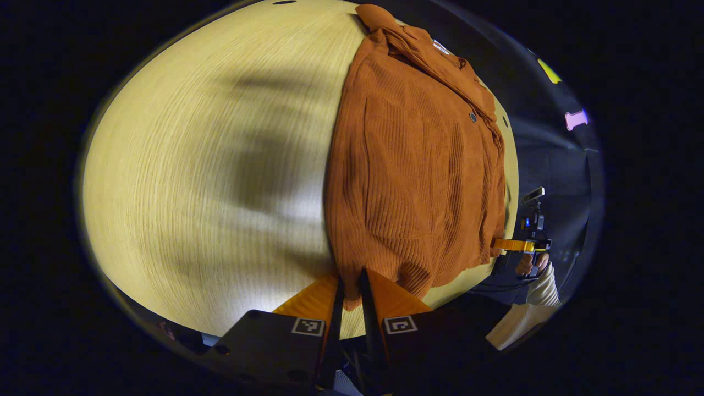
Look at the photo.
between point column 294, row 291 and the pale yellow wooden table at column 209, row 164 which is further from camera point column 294, row 291
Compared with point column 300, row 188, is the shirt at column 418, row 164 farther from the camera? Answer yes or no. Yes
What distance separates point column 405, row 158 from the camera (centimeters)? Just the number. 13.9
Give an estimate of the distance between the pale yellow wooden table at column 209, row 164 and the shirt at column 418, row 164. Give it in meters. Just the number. 0.163
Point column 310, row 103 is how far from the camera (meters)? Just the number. 0.103
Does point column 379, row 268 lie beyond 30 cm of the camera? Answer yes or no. No
